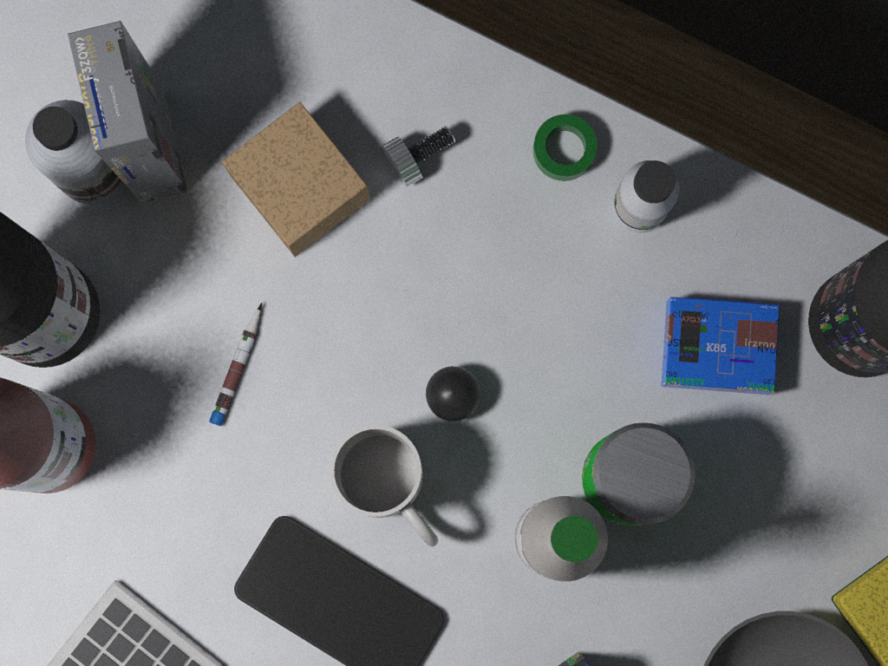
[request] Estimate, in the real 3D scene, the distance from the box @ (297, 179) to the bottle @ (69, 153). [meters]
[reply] 0.17 metres
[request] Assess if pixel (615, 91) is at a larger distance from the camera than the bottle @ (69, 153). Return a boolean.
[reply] True
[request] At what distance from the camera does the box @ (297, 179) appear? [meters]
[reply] 1.34 metres
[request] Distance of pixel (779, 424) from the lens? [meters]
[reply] 1.38 metres
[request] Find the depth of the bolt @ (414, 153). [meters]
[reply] 1.37 metres
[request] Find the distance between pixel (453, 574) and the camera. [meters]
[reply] 1.36 metres
